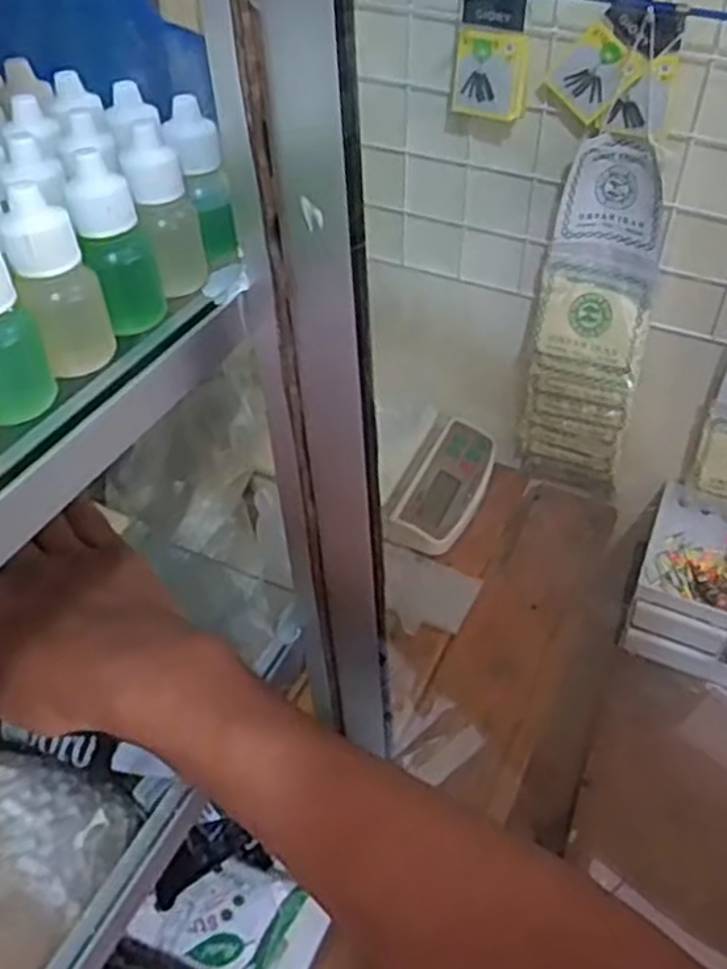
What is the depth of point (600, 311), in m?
0.721
